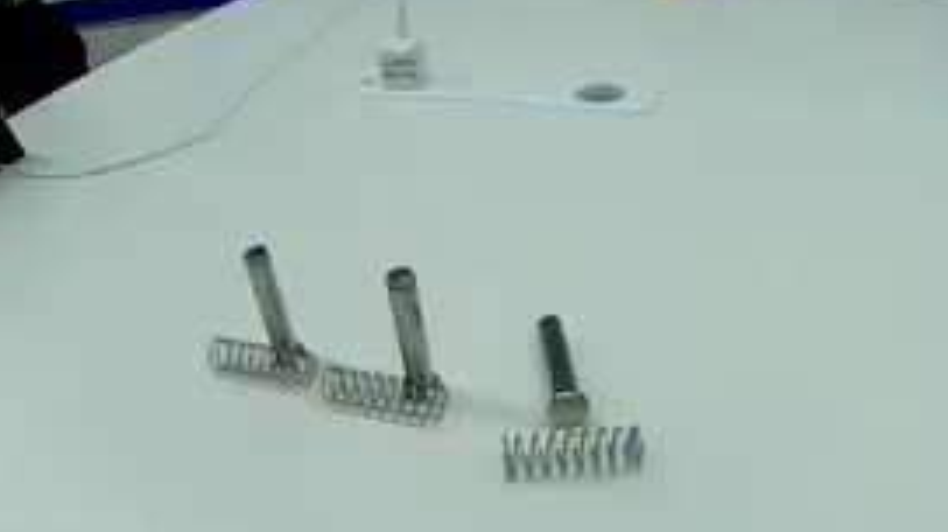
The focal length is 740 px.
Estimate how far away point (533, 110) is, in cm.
54.8
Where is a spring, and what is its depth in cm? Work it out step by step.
Pixel: (536, 456)
Opposite edges: (504, 457), (640, 449)
Span in pixels = √((640 − 504)² + (457 − 449)²) = 136 px
Real span ≈ 5.0 cm
Distance from the camera = focal length × real span ÷ span in pixels = 740 × 5.0 ÷ 136 = 27.2 cm
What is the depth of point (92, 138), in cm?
66.4
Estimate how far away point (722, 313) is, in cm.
32.0
